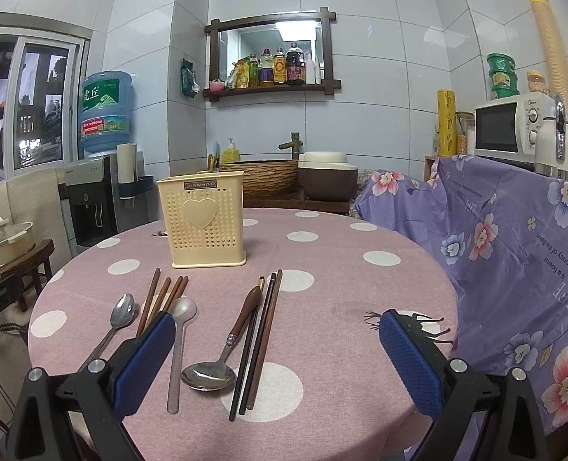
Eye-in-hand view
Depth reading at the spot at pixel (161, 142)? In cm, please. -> 103.5
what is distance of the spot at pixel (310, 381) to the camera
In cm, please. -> 19.3
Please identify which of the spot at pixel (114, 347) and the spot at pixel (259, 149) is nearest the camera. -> spot at pixel (114, 347)
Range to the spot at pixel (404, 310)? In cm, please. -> 28.6
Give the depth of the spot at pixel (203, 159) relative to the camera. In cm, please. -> 138.7
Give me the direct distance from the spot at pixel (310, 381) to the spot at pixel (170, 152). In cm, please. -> 114.0
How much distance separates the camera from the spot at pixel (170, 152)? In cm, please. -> 105.7
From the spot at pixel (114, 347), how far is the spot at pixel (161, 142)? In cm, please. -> 105.7
